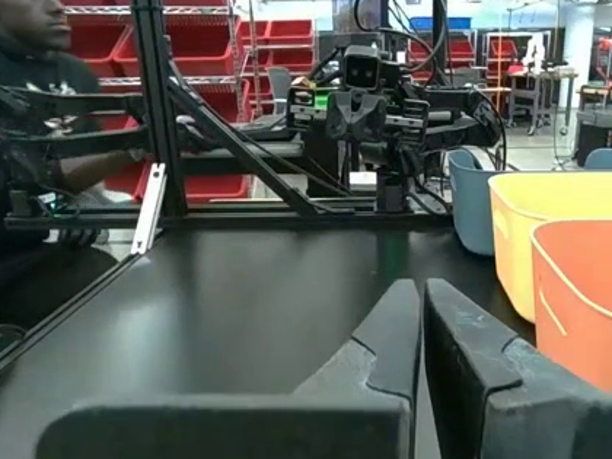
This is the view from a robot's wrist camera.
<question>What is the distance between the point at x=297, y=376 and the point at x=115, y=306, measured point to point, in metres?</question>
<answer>0.246 metres</answer>
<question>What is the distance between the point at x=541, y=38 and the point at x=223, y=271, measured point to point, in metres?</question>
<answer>4.764 metres</answer>
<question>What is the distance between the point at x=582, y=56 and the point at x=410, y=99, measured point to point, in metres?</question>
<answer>4.713 metres</answer>
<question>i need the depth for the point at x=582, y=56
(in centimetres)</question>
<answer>426.6 centimetres</answer>
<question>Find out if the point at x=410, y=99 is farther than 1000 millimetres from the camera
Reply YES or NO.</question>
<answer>NO</answer>
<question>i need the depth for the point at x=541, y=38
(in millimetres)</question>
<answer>4275 millimetres</answer>
